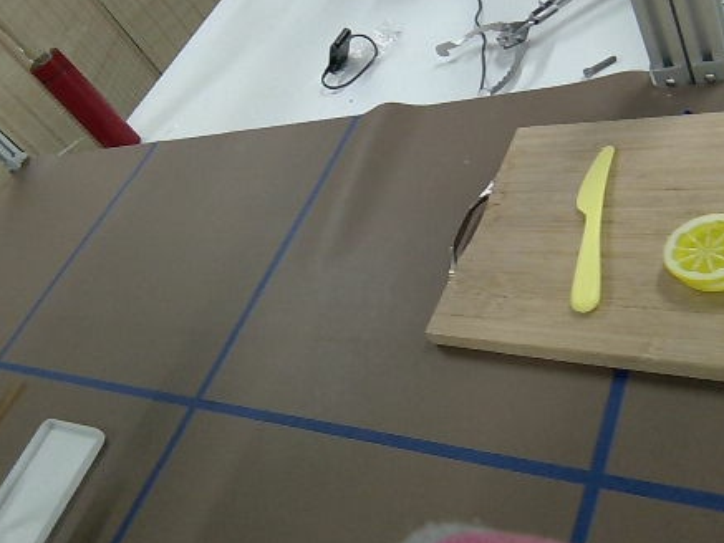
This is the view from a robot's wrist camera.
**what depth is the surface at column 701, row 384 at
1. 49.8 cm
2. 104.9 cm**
1

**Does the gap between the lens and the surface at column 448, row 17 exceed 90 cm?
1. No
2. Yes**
2

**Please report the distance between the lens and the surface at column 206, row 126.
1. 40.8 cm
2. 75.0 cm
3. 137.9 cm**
3

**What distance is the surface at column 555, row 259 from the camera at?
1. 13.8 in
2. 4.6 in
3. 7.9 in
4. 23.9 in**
4

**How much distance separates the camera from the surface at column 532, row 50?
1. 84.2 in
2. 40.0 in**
2

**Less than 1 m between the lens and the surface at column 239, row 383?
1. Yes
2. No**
1

